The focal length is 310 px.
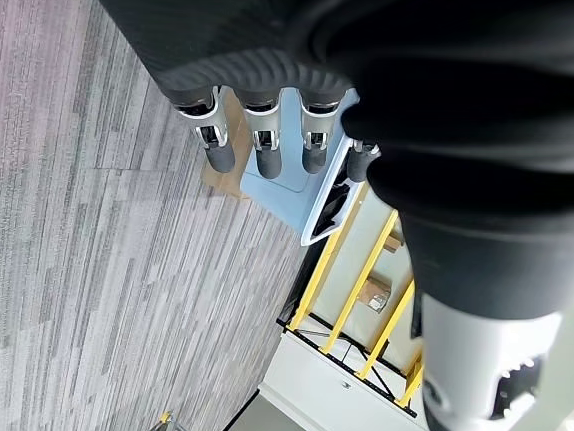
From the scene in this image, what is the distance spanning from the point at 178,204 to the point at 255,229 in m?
0.520

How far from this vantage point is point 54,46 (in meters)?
0.523

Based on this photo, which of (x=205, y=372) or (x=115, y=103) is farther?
(x=205, y=372)

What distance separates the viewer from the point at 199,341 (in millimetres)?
1442

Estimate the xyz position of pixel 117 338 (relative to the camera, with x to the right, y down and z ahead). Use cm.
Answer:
(-54.1, 39.3, 97.5)

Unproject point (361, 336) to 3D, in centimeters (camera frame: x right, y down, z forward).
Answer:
(58.5, 95.5, 241.3)

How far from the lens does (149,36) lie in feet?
0.254

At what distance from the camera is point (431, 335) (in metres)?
0.070

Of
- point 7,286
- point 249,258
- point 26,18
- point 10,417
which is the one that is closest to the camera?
point 26,18

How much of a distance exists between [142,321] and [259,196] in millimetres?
611

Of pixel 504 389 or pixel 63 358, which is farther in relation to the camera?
pixel 63 358

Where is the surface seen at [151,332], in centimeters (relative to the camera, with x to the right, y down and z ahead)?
(-48.9, 42.3, 110.3)

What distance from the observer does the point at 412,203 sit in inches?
2.38

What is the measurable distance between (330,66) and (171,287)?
113.7cm

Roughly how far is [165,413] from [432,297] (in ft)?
6.073

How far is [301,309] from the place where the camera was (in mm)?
2329

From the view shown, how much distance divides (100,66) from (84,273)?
48.3 centimetres

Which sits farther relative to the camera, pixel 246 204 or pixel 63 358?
pixel 246 204

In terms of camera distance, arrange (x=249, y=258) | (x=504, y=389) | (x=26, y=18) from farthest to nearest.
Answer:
(x=249, y=258) > (x=26, y=18) > (x=504, y=389)

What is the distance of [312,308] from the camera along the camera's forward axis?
8.212 ft

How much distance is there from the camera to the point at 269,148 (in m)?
0.172

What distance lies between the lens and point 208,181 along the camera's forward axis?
0.955 metres

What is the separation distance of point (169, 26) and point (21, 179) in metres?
0.673
